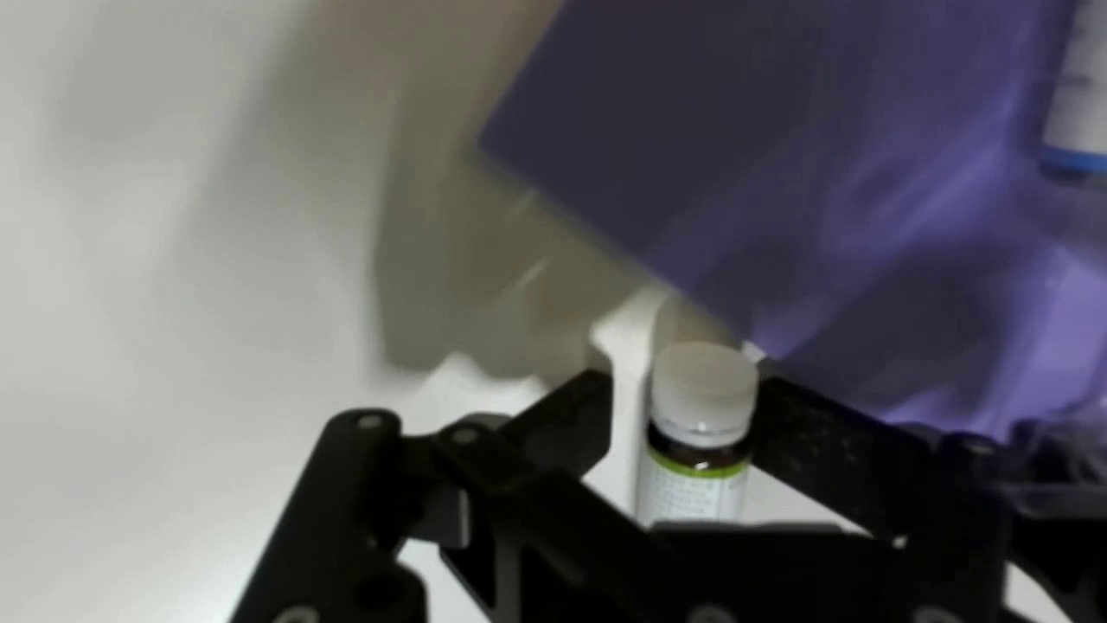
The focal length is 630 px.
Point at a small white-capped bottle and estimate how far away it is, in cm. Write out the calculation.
Position in the image: (697, 451)
Opposite edges: (647, 431), (750, 443)
Span in pixels = sqrt((750 - 647)^2 + (443 - 431)^2) = 104 px
True span: about 2.3 cm
Depth = focal length * true span / span in pixels = 630 * 2.3 / 104 = 13.9 cm
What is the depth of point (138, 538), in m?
0.176
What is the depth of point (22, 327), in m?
0.148
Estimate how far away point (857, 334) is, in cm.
14.9
